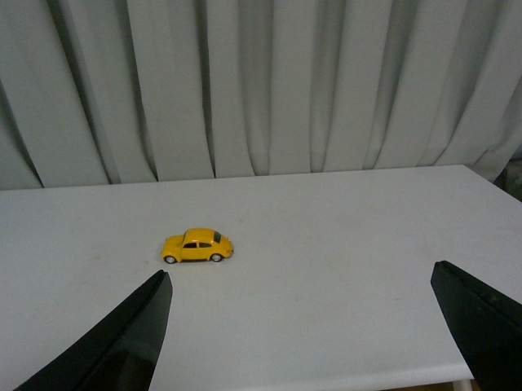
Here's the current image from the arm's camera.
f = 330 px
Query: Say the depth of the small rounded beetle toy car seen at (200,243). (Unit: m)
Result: 0.467 m
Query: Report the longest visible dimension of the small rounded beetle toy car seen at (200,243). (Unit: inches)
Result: 4.0 in
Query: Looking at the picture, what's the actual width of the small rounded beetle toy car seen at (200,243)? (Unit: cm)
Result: 4.7 cm
